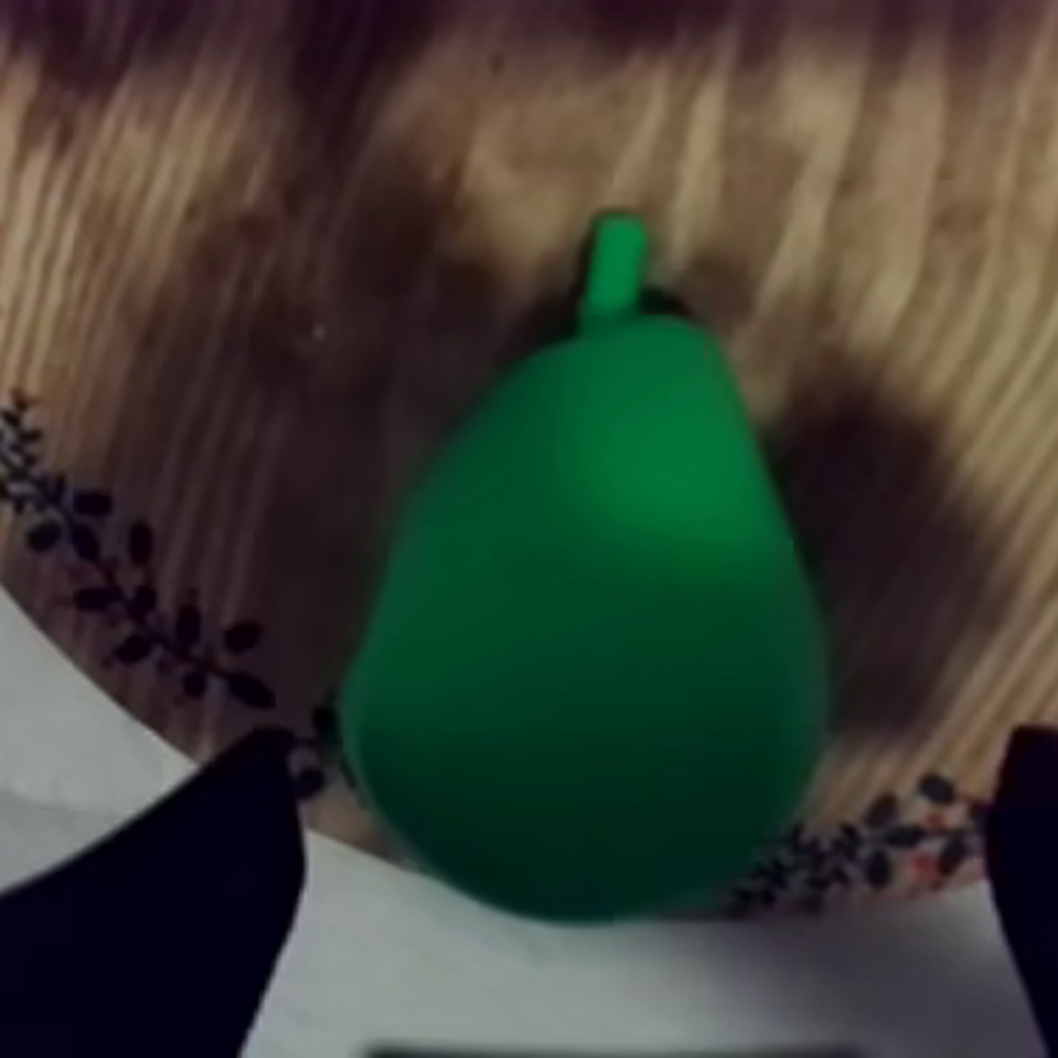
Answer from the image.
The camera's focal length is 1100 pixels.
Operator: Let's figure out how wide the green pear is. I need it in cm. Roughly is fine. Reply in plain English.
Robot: Something like 6 centimeters.
